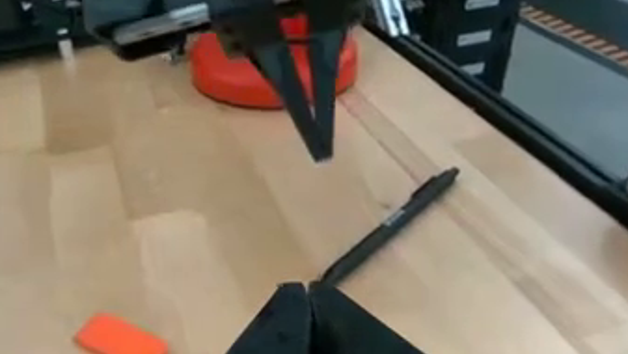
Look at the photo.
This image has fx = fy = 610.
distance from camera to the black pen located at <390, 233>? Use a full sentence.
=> Relative to the camera, the black pen located at <390, 233> sits at a depth of 365 mm.
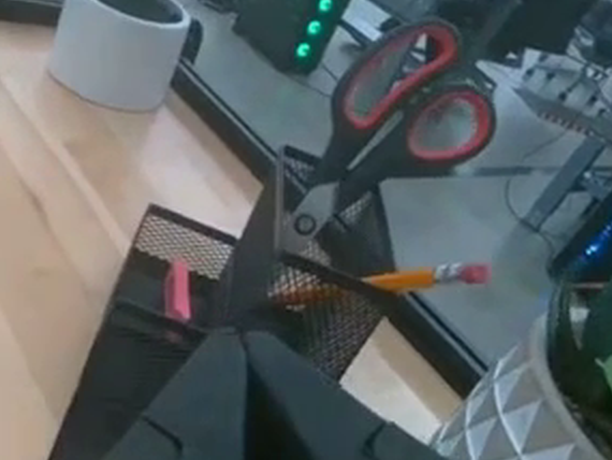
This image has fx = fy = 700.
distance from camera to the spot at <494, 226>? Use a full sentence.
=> Relative to the camera, the spot at <494, 226> sits at a depth of 3054 mm.
